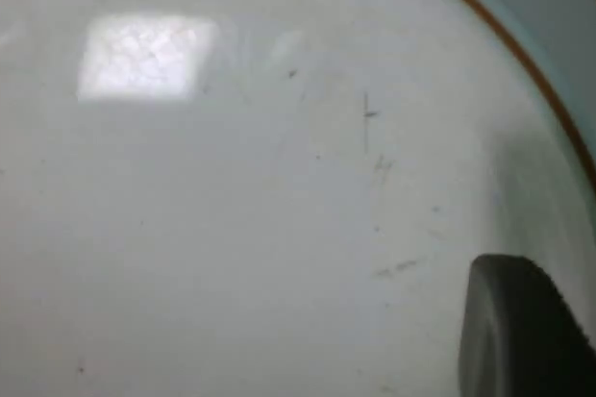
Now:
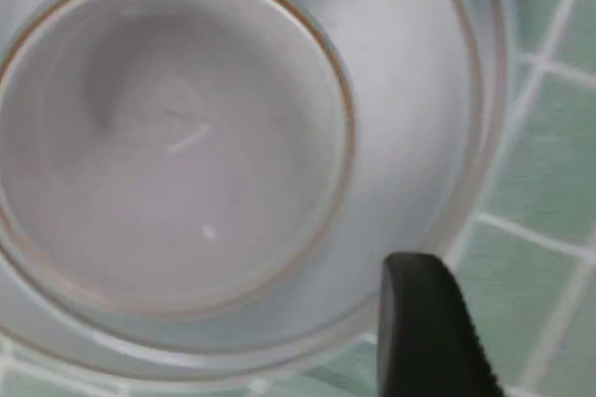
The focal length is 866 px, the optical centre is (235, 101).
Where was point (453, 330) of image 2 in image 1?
on the gripper
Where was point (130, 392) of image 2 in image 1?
out of view
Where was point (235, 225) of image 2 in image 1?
out of view
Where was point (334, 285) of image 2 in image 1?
out of view
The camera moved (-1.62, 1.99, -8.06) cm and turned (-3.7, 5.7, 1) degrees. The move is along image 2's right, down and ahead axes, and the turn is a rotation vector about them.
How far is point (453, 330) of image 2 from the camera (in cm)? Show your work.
Match in image 1: it moves with the camera, so can't triangulate
Estimated depth ≈ 9.6 cm
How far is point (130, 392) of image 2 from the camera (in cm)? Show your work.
Match in image 1: out of view, so can't triangulate
Estimated depth ≈ 26.8 cm
